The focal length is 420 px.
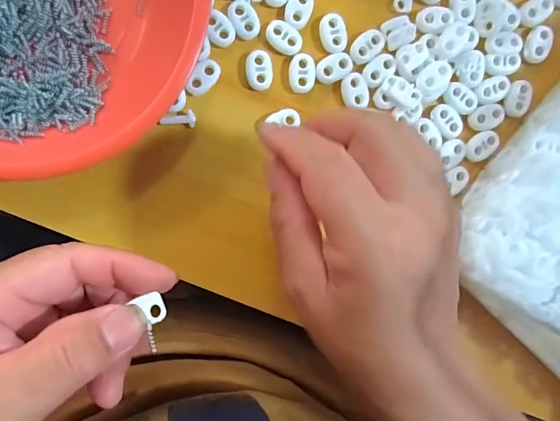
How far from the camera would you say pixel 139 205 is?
0.785 ft

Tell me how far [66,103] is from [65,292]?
115 mm

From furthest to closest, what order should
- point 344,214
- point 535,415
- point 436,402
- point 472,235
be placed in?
point 535,415, point 472,235, point 436,402, point 344,214

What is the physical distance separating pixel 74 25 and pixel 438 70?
0.683ft

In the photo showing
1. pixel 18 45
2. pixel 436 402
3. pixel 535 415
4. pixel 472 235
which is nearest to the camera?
pixel 436 402

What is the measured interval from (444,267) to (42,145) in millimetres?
201

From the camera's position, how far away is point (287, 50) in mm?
246

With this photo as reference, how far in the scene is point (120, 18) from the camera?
0.742ft

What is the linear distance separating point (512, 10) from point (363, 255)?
0.694ft

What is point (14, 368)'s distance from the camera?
5.17 inches

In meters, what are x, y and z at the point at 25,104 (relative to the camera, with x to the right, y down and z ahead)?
(-0.137, -0.057, 0.212)

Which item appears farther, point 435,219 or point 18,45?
point 18,45

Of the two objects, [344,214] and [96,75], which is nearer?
[344,214]

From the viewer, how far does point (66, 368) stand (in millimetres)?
137

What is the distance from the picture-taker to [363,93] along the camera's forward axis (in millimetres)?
257

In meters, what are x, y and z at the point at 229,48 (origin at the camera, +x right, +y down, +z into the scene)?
(-0.030, -0.095, 0.243)

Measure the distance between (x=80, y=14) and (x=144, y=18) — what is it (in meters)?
0.034

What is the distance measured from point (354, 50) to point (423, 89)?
4.7cm

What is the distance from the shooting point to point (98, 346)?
0.476 ft

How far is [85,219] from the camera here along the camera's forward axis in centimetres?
23.7

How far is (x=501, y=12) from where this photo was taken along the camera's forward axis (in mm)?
268

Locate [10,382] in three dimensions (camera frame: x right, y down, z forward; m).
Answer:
(-0.088, 0.056, 0.130)

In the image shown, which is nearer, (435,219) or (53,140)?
(435,219)
